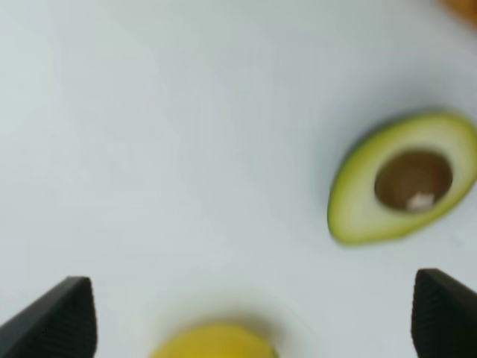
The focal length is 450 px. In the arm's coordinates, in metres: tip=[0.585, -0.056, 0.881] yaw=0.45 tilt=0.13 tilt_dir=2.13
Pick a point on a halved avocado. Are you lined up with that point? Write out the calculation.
Halved avocado: at (402, 179)
Going straight down, the gripper lands at: (247, 167)
Error right in the picture ≈ 0.076 m
Error up in the picture ≈ 0.004 m
Picture right, in the arm's axes = (cos(yaw), sin(yaw)) = (cos(0.45), sin(0.45)) = (0.900, 0.435)
Picture up, in the arm's axes = (-sin(yaw), cos(yaw)) = (-0.435, 0.900)
Move = error right × picture right + error up × picture up = 0.076 × (0.900, 0.435) + 0.004 × (-0.435, 0.900) = (0.067, 0.037) m
Target = tip + move = (0.585, -0.056) + (0.067, 0.037) = (0.652, -0.019) m
Length of the move = √(0.067² + 0.037²) = 0.077 m
Lined up (within 0.02 m)? 0.077 ≥ 0.02, so no
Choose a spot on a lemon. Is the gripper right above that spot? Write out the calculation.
Lemon: at (212, 341)
Going straight down, the gripper lands at: (247, 167)
Error right in the picture ≈ -0.021 m
Error up in the picture ≈ -0.100 m
Picture right, in the arm's axes = (cos(yaw), sin(yaw)) = (cos(0.45), sin(0.45)) = (0.900, 0.435)
Picture up, in the arm's axes = (-sin(yaw), cos(yaw)) = (-0.435, 0.900)
Move = error right × picture right + error up × picture up = -0.021 × (0.900, 0.435) + (-0.100) × (-0.435, 0.900) = (0.025, -0.099) m
Target = tip + move = (0.585, -0.056) + (0.025, -0.099) = (0.610, -0.155) m
Length of the move = √(0.025² + (-0.099)²) = 0.102 m
Lined up (within 0.02 m)? 0.102 ≥ 0.02, so no
